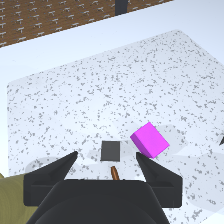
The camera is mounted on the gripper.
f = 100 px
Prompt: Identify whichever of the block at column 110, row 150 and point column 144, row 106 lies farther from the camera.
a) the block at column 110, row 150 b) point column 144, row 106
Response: b

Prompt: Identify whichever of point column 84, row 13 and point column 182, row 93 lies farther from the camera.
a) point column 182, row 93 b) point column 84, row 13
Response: b

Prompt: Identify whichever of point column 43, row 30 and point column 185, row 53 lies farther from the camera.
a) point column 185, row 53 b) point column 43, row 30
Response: b

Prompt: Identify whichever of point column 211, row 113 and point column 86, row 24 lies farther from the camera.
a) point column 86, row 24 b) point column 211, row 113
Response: a

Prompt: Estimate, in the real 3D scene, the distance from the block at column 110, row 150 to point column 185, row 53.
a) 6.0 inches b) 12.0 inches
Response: b

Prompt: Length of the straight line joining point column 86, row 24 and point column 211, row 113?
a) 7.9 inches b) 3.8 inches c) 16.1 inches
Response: c

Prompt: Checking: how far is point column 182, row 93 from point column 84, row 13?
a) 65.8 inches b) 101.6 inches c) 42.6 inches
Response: b

